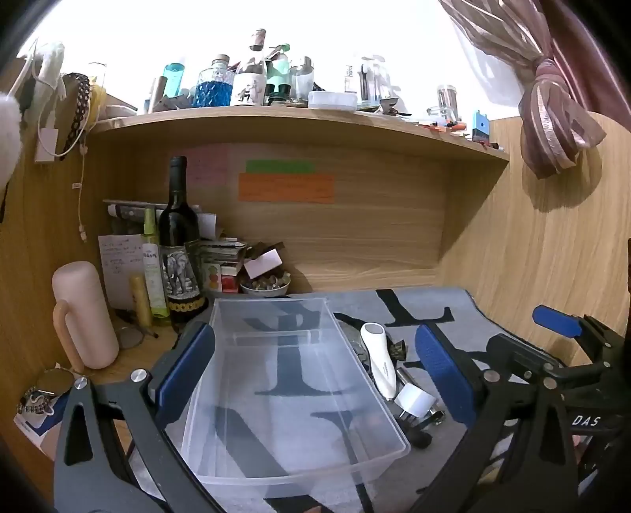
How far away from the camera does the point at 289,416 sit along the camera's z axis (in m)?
0.22

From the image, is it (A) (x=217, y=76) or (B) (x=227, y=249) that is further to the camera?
(B) (x=227, y=249)

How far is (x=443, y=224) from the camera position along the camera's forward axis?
0.59m

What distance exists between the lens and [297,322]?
1.162 ft

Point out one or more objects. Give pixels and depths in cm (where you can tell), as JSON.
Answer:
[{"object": "pink mug", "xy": [84, 315]}, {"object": "clear plastic bin", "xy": [221, 399]}, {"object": "wine bottle", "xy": [180, 245], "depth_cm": 32.0}, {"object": "shelf", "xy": [299, 122], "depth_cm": 30.2}]

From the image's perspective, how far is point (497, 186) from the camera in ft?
1.27

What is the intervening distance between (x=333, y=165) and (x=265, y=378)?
1.432 feet

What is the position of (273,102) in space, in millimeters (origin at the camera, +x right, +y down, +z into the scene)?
(-62, -224, 301)

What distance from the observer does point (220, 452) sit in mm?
162

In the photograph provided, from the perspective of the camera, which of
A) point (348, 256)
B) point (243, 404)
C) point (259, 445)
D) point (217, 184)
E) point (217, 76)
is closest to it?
point (259, 445)

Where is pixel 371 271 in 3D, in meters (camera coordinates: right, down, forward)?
(0.139, 0.042, 0.596)

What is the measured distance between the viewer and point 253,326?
33.9cm

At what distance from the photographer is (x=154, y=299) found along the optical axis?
35.4cm

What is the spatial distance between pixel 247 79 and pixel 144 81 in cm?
36.0

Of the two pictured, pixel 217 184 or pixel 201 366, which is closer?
pixel 201 366

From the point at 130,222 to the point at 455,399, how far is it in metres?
0.49

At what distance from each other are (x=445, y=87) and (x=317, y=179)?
41.1 cm

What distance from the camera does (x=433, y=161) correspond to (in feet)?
1.76
